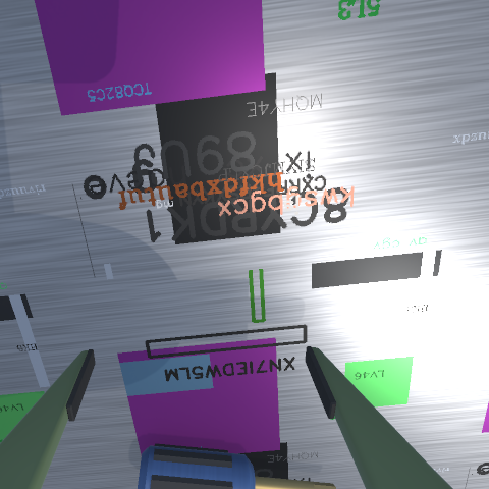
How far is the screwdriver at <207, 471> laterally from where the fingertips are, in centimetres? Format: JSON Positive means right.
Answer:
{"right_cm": 0.4}
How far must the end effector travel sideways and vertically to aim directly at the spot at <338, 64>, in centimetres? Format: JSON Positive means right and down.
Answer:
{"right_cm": 4.1, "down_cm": -8.6}
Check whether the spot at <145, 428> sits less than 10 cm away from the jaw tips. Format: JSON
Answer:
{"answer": true}
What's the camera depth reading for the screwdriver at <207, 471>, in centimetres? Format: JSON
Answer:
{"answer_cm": 15.3}
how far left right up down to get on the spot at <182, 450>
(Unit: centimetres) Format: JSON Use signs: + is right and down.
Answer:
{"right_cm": -0.6, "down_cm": 6.3}
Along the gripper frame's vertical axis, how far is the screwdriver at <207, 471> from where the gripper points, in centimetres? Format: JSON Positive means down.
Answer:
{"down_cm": 6.4}
